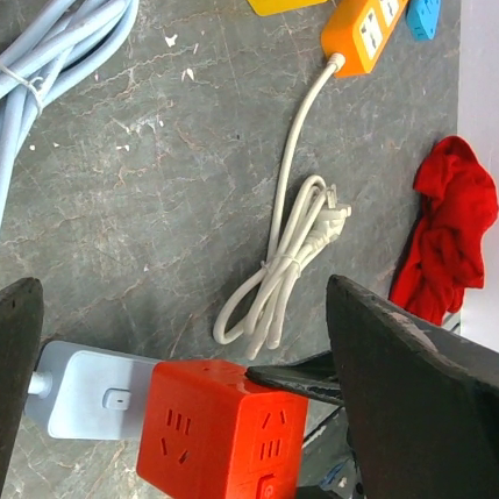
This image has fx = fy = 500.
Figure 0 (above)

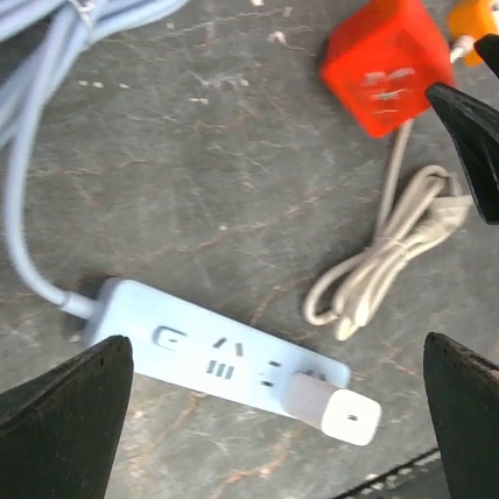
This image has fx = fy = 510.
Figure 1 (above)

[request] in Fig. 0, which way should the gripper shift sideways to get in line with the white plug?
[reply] left
